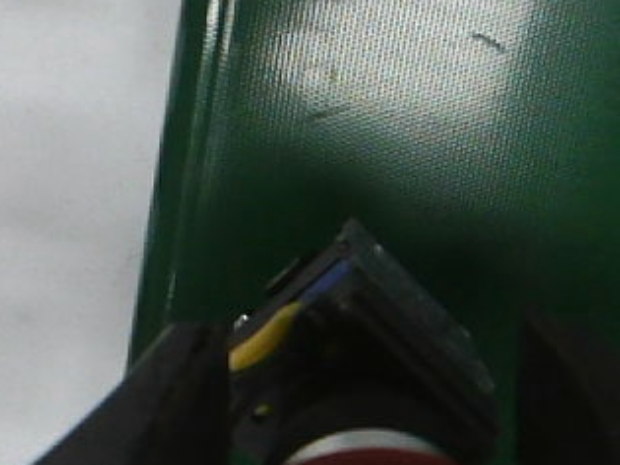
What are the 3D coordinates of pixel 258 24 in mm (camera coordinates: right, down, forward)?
(-10, -41, 190)

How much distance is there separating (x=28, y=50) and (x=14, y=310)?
0.07 m

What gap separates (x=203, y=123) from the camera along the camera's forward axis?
0.638 ft

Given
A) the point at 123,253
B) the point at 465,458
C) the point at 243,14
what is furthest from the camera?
the point at 123,253

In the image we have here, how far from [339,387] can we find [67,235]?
14.1cm

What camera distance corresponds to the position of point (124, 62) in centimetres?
25.8

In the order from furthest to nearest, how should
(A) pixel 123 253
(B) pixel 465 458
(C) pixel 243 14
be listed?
(A) pixel 123 253, (C) pixel 243 14, (B) pixel 465 458

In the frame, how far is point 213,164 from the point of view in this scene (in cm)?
19.5

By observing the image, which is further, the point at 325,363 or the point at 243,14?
the point at 243,14

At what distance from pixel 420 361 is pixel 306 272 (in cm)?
2.5

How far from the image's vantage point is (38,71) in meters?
0.26

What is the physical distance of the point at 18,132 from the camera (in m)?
0.26

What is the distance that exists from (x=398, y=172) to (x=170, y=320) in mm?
56

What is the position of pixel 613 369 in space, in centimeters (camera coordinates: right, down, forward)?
(3.5, 1.6, 11.1)

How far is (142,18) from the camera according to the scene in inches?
10.08

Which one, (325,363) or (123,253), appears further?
(123,253)

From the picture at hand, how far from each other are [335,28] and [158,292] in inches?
2.59

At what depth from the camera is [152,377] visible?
0.358 feet

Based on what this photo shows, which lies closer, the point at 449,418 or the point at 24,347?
the point at 449,418

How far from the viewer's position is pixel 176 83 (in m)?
0.20

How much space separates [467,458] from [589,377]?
1.54 inches

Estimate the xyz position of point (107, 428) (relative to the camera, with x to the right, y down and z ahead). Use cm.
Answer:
(-1.9, 1.9, 9.6)

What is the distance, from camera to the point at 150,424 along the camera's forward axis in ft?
0.32
